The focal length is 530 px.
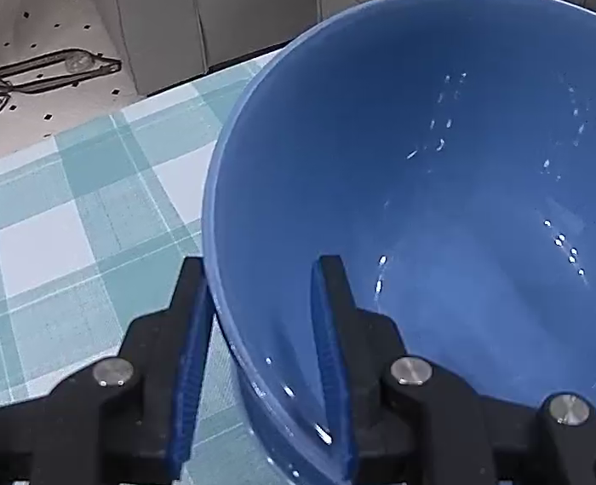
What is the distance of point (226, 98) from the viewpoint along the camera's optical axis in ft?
1.628

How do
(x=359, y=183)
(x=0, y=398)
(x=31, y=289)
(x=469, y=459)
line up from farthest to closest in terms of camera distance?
(x=31, y=289), (x=0, y=398), (x=359, y=183), (x=469, y=459)

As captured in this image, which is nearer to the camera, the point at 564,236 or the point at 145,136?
the point at 564,236

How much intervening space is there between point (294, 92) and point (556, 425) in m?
0.115

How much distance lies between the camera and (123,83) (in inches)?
51.41

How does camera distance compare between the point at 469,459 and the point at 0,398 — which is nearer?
the point at 469,459

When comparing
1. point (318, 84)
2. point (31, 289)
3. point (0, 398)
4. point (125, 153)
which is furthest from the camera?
point (125, 153)

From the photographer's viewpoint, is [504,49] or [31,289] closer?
[504,49]

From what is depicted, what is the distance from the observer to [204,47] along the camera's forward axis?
3.930ft

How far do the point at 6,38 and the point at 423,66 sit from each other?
1.846 meters

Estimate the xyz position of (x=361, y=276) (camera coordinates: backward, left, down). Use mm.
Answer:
(-178, -22, 12)

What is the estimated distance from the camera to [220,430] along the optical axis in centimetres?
29.2

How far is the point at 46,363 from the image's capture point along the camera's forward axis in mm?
318

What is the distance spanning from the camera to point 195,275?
117 mm

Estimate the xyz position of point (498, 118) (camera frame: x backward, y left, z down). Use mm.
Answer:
(-184, -77, -44)

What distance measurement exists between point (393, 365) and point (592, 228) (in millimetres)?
132

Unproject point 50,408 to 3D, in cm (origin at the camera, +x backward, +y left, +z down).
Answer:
(-7.2, 3.7, 2.7)

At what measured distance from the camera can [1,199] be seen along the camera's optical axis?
0.416 m

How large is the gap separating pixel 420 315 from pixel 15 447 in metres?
0.141

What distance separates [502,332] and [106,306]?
268mm

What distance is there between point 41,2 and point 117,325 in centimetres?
169.5

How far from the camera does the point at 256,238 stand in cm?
13.8

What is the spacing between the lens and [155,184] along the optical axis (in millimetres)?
423
